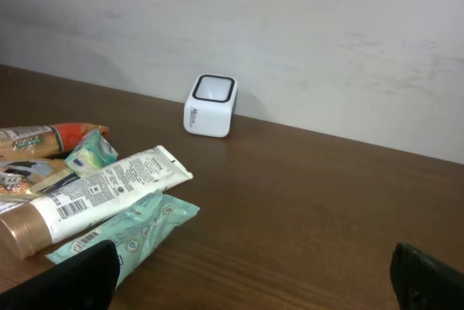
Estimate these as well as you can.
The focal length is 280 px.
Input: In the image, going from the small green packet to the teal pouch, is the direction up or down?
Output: Down
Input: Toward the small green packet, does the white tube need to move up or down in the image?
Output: Up
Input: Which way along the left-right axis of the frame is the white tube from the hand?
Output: Left
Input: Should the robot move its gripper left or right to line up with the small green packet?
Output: Left
